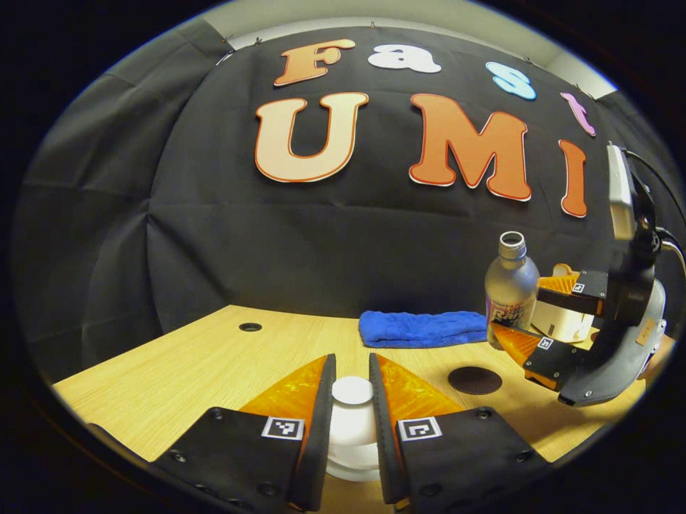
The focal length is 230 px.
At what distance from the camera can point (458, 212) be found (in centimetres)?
53.6

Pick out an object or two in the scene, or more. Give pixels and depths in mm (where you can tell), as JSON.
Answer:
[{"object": "wooden table", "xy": [211, 364], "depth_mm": 319}, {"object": "bottle", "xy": [510, 285]}, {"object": "dark round coaster", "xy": [474, 380], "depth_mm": 286}, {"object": "white teacup lid", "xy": [352, 428], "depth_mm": 73}, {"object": "folded blue cloth", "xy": [422, 328], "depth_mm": 505}]

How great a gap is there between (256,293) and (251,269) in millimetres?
87

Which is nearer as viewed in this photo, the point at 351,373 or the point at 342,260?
the point at 351,373

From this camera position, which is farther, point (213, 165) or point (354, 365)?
point (213, 165)

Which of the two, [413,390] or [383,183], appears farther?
[383,183]

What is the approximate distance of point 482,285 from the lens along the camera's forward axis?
563mm

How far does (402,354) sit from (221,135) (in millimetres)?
877

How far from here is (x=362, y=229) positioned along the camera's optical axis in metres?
0.591

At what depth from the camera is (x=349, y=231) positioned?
59.8cm

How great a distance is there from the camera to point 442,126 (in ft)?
1.598

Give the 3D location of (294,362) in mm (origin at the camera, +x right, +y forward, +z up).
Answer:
(-93, 386, -227)

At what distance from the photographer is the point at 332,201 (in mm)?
587

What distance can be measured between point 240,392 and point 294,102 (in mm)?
824

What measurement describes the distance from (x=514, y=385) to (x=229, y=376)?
47.7cm

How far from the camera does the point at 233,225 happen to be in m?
0.621

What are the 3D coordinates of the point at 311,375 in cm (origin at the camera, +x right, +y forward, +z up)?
(-1.8, 11.4, -7.7)

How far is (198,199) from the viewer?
58.4 centimetres
